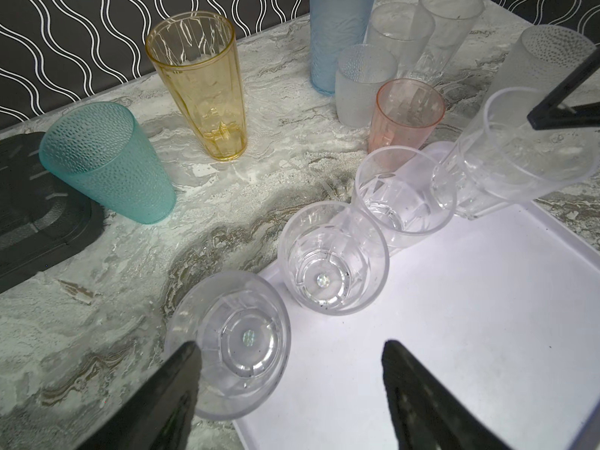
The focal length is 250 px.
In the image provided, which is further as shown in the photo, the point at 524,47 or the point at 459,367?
the point at 524,47

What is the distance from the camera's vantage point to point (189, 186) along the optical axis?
32.2cm

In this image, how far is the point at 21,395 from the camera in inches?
9.13

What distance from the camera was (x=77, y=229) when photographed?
25.6cm

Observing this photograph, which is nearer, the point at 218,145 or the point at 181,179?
the point at 218,145

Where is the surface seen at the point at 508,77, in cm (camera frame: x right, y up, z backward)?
(25.8, 17.1, -31.1)

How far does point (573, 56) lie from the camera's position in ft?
0.922

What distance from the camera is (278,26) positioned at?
0.471m

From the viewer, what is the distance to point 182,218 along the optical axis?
0.304 m

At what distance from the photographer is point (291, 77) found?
1.328 ft

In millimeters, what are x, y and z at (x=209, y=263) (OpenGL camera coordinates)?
(-103, -40, -282)

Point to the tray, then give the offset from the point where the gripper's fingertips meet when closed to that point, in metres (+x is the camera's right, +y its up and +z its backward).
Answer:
(483,311), offset (0.185, -0.034, -0.164)

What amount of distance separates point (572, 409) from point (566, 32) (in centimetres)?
36.7

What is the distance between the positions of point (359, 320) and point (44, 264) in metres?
0.335

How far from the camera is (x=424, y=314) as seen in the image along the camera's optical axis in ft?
0.854

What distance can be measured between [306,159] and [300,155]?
0.034 ft

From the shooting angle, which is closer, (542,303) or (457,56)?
(542,303)

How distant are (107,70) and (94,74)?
2.0cm
